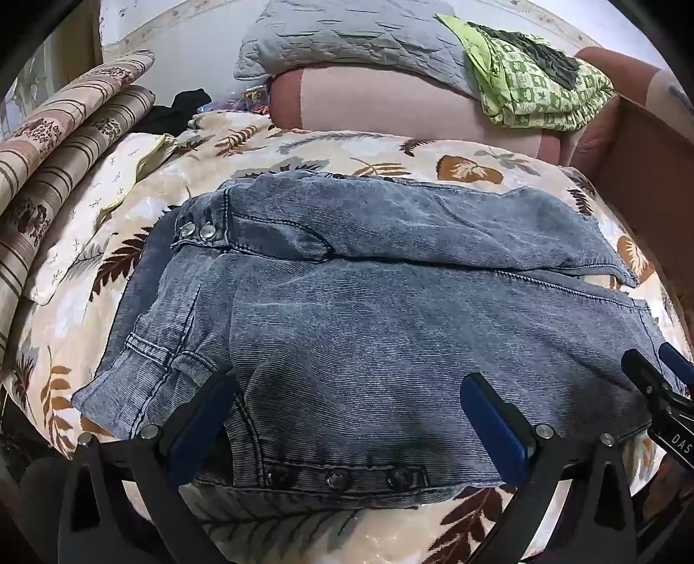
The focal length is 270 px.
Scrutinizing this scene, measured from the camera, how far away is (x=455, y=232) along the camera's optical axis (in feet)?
0.737

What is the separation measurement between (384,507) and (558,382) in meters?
0.152

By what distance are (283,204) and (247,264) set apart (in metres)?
0.060

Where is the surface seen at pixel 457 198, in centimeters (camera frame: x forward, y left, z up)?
(30.4, -14.3, 12.7)

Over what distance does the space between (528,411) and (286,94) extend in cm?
73.7

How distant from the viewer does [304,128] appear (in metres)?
0.555

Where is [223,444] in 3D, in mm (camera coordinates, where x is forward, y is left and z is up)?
(115, 65, -77)

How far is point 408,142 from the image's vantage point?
46.9 centimetres

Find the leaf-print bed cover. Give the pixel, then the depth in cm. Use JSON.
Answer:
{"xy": [143, 226], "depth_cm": 24.3}

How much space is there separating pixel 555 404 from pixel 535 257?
0.155 m

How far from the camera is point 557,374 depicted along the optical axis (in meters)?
0.150

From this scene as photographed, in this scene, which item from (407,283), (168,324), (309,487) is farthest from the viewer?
(407,283)

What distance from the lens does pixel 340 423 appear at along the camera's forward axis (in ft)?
0.439

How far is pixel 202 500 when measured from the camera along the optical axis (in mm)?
106

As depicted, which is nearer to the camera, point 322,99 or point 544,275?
point 544,275

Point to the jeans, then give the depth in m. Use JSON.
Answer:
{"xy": [369, 313], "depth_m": 0.188}

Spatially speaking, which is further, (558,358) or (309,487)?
(558,358)

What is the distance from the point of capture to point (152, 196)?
26.1 centimetres

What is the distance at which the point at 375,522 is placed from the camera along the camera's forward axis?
11.4 centimetres
